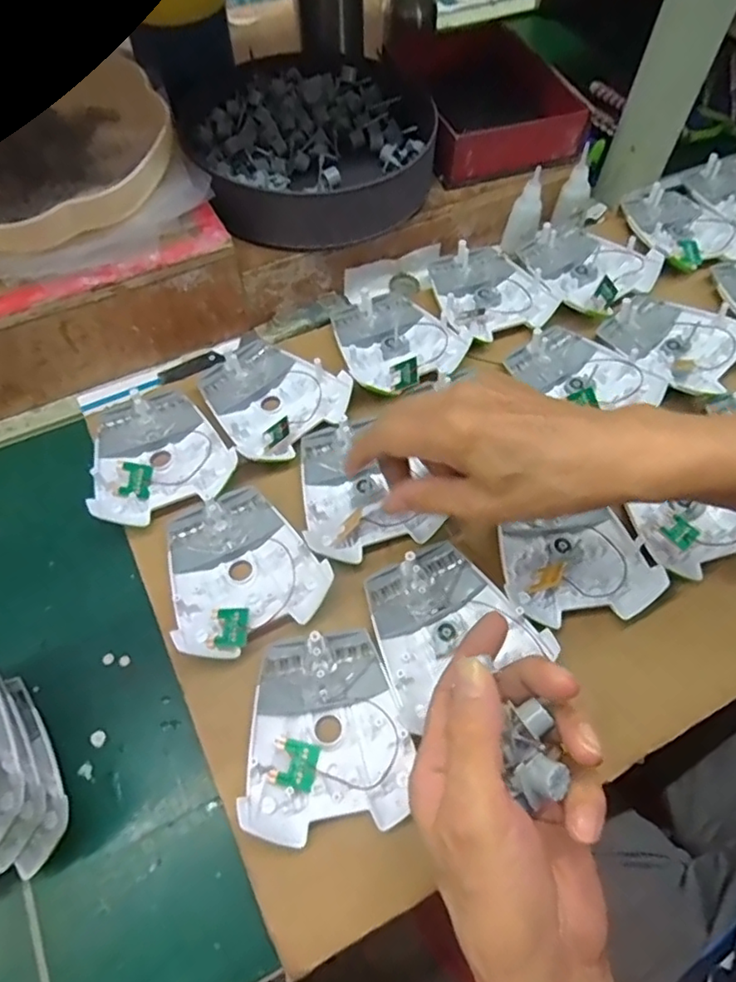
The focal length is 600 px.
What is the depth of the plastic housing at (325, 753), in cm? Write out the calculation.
Edges: (304, 637), (304, 847)
Actual size ≈ 12.2 cm
Apparent size = 847 - 637 = 210 px
Depth = focal length × actual size / apparent size = 600 × 12.2 / 210 = 34.9 cm
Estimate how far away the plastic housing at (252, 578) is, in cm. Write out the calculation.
Edges: (236, 489), (235, 658)
Actual size ≈ 11.3 cm
Apparent size = √((236 - 235)² + (658 - 489)²) = 169 px
Depth = focal length × actual size / apparent size = 600 × 11.3 / 169 = 40.1 cm
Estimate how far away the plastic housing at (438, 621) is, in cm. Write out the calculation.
Edges: (402, 720), (553, 635)
Actual size ≈ 10.9 cm
Apparent size = √((553 - 402)² + (720 - 635)²) = 173 px
Depth = focal length × actual size / apparent size = 600 × 10.9 / 173 = 37.8 cm
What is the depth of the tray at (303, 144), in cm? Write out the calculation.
Edges: (177, 129), (438, 129)
Actual size ≈ 23.5 cm
Apparent size = 438 - 177 = 261 px
Depth = focal length × actual size / apparent size = 600 × 23.5 / 261 = 54.0 cm
